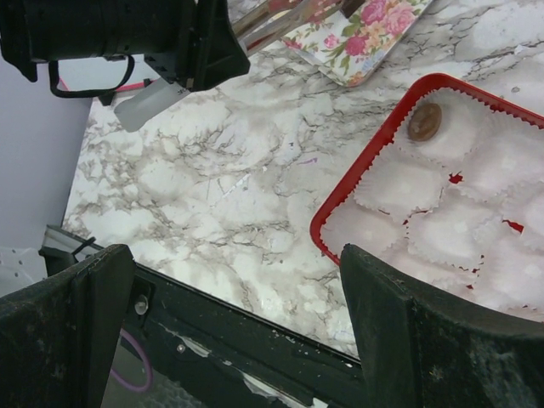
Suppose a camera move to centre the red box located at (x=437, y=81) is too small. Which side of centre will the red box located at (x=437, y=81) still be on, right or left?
Right.
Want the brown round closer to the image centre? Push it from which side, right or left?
Right.
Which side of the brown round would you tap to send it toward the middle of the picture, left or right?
Right.
